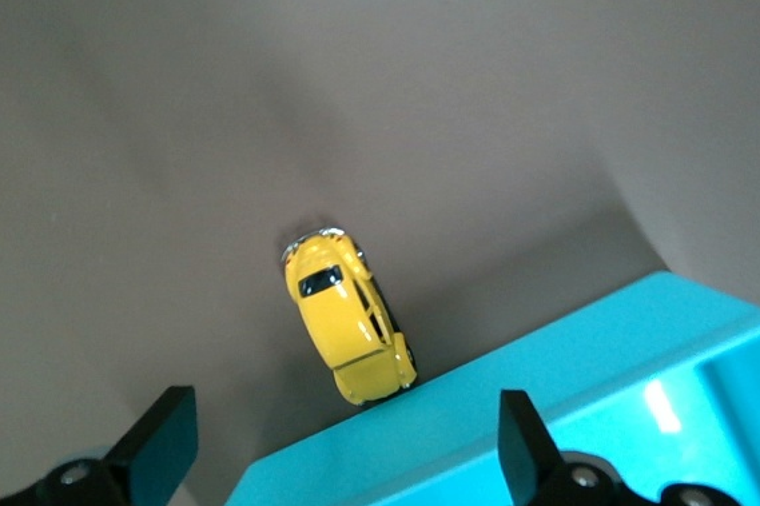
1. Let me know whether the car seen at (345, 323) exceeds 7.7 centimeters in width. Yes or no?
No.
2. i need the depth for the car seen at (345, 323)
28 centimeters.
3. In the real world, how long is the car seen at (345, 323)?
11 centimeters.
